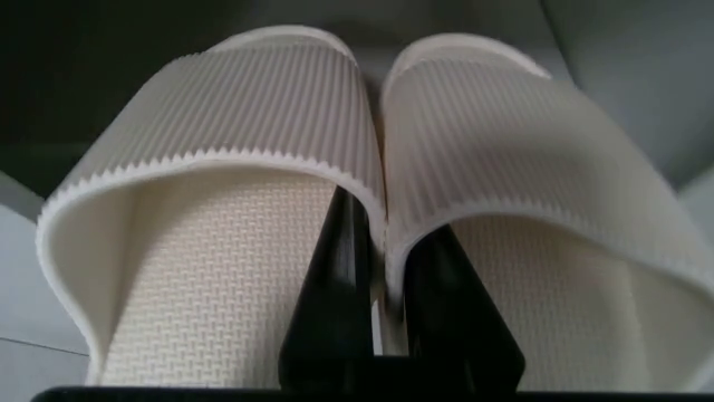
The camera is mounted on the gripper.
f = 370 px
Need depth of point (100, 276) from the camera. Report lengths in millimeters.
118 millimeters.

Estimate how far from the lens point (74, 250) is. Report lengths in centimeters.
10.9 centimeters.

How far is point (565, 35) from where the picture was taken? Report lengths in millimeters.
256 millimeters.

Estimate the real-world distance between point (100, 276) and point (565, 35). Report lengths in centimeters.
30.4 centimeters.

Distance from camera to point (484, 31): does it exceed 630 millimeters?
No.

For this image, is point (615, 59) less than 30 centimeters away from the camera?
Yes.

